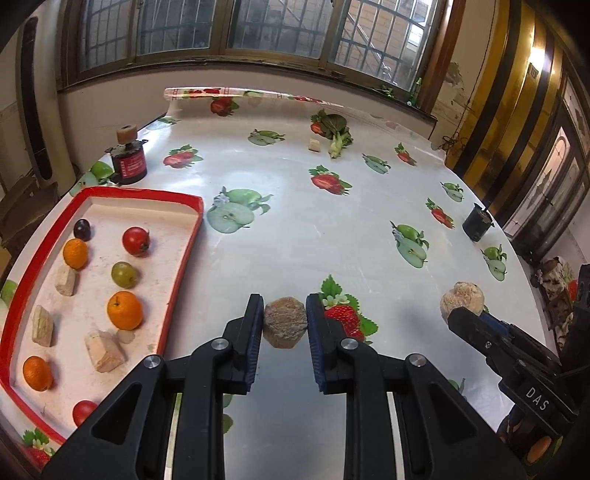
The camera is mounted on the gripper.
Depth to the point at (195, 163), please. Measure in inches. Number only.

14.0

Depth to the point at (283, 203), please. Measure in inches. Number only.

12.6

Depth to the point at (263, 432), please. Measure in inches. Number only.

5.2

Depth to the point at (388, 335), please. Measure in inches. Number only.

8.3

Depth to the point at (290, 60), please. Measure in inches. Number only.

39.9

Depth to the point at (263, 425), please. Measure in inches. Number only.

5.4

How far away from the viewer does the point at (147, 143) sit, in inches? Number only.

15.1

